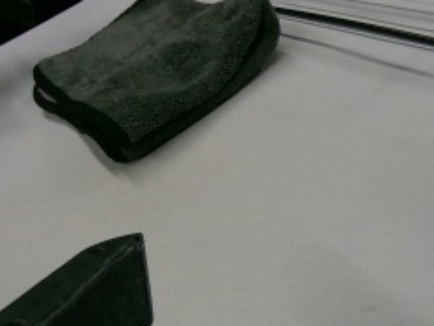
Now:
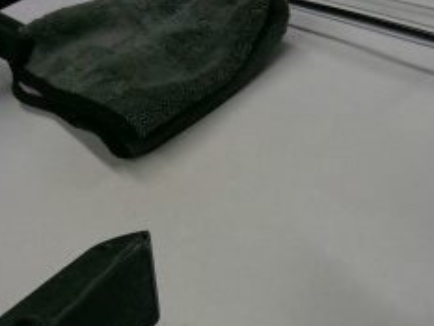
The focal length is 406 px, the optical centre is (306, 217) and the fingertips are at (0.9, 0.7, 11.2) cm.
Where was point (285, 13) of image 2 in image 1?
[275, 30]
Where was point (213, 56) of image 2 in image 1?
[205, 68]
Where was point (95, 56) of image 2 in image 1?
[106, 68]
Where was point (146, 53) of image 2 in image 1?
[146, 62]
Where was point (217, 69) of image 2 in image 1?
[207, 81]
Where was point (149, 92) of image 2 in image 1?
[143, 101]
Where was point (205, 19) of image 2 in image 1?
[204, 33]
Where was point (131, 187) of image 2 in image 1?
[128, 189]
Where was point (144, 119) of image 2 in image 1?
[136, 127]
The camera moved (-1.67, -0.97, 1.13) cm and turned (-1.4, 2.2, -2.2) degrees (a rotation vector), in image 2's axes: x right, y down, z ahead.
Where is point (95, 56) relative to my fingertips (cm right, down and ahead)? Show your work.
Same point in image 1: (106, 68)
Lens distortion: too large to triangulate
Depth by eye ≈ 27.9 cm
Right of the camera ≈ -14.6 cm
Down from the camera ≈ -11.2 cm
Offset = (right, down, depth) - fingertips = (-14.6, -11.2, 27.9) - (0.9, 0.7, 11.2) = (-15.5, -11.9, 16.7) cm
Between the fingers? no
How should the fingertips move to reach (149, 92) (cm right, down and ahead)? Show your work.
Same point in image 1: (143, 101)
Lens distortion: small
Corrected for the turn = (143, 101) rotated by (1.4, -2.2, 2.2) degrees = (128, 82)
Disparity in x = 128 - 149 = -21 px
Pixels from centre = 128 - 306 = -178 px
Depth = (focal length × move right - pixels from centre × move ahead) / disparity = (406 × (-1.67) - (-178) × 1.13) / (-21) = (-678.02 - (-201.14)) / (-21) = -476.88 / (-21) = 22.7 cm
Right of the camera = (x - centre x) × depth / focal length = (149 - 306) × 22.7 / 406 = -8.8 cm
Down from the camera = (y - centre y) × depth / focal length = (92 - 217) × 22.7 / 406 = -7.0 cm
Offset = (right, down, depth) - fingertips = (-8.8, -7.0, 22.7) - (0.9, 0.7, 11.2) = (-9.7, -7.7, 11.5) cm
Between the fingers? no
